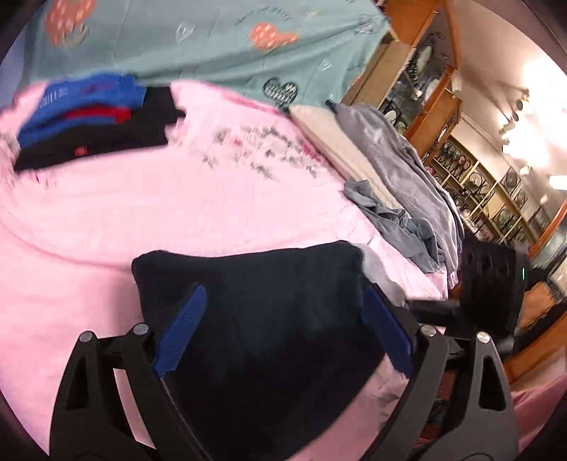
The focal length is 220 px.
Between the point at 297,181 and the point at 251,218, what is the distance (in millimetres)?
179

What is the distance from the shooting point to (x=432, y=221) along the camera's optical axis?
496mm

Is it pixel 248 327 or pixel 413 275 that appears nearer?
pixel 248 327

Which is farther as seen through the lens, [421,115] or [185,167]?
[421,115]

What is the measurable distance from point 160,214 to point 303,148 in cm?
46.3

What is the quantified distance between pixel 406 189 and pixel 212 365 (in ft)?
2.078

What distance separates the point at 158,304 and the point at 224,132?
0.390m

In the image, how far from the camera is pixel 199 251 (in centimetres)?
22.6

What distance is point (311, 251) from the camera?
0.214m

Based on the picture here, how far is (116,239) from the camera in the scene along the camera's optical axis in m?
0.179

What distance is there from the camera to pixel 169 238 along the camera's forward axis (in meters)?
0.218

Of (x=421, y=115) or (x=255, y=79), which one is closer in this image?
(x=255, y=79)

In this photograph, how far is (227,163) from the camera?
0.364 m

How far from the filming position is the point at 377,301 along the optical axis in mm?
99

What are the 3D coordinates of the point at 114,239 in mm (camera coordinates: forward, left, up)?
(178, 177, -15)

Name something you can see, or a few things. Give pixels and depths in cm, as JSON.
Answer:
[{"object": "pink bed", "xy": [106, 220], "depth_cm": 18.3}]

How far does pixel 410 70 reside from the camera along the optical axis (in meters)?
1.012

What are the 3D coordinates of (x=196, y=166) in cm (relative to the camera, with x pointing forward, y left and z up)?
(31.9, 13.8, 9.4)
